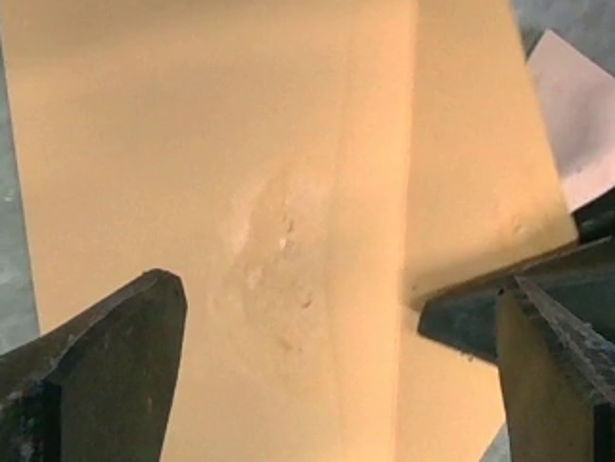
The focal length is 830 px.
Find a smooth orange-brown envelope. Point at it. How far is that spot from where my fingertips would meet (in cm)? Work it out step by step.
Where the fingertips would meet: at (337, 288), depth ≈ 14.9 cm
Smooth orange-brown envelope: at (280, 142), depth ≈ 24.3 cm
Forward = object depth - fingertip depth = 24.3 - 14.9 = 9.4 cm
Right of the fingertips ≈ -2.1 cm
Down from the fingertips ≈ -3.2 cm
Distance = sqrt(forward^2 + right^2 + down^2) = sqrt(9.4^2 + (-2.1)^2 + (-3.2)^2) = 10.1 cm
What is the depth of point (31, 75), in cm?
20.3
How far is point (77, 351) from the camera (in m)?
0.101
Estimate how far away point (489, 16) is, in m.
0.252
